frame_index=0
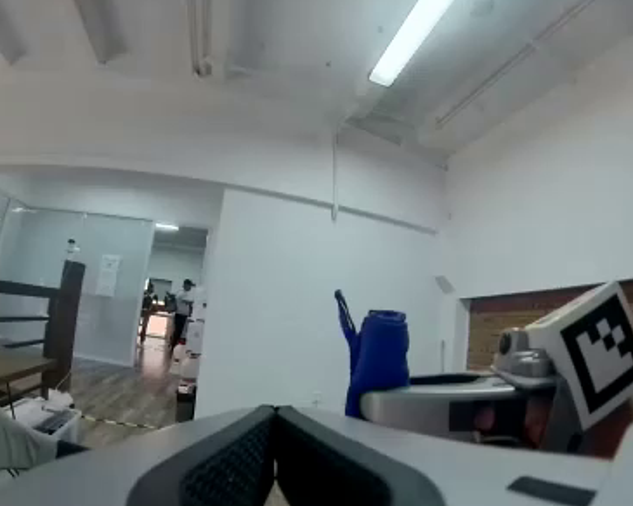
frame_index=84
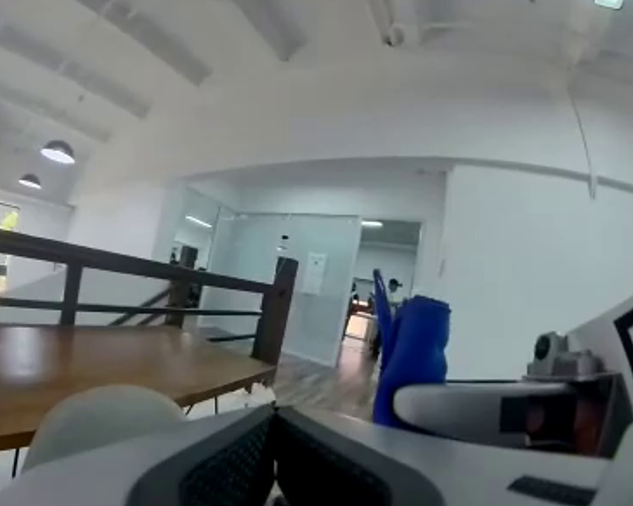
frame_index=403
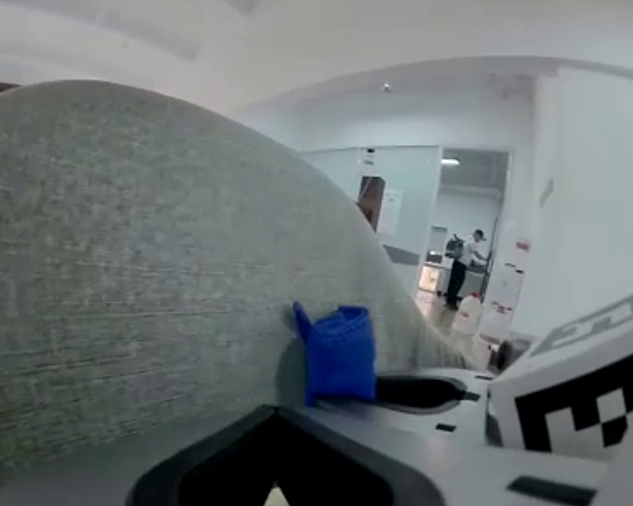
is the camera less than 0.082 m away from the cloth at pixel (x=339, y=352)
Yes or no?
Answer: no
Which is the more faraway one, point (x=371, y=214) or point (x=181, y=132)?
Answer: point (x=371, y=214)
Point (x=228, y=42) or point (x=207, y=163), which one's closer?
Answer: point (x=207, y=163)
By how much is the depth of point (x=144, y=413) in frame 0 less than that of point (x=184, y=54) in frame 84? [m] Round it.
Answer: 1.1 m
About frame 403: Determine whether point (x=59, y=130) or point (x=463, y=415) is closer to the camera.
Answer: point (x=59, y=130)
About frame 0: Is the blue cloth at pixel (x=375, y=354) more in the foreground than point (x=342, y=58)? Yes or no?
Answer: yes
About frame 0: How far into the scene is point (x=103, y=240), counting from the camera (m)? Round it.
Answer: 3.3 m
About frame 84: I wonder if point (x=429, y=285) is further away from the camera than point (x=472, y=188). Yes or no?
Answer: yes
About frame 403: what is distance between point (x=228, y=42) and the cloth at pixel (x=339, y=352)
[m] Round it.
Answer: 4.5 m
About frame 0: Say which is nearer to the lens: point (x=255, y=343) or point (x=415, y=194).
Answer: point (x=255, y=343)
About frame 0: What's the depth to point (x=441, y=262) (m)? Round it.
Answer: 2.9 m
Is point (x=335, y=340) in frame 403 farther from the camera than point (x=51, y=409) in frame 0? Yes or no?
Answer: no
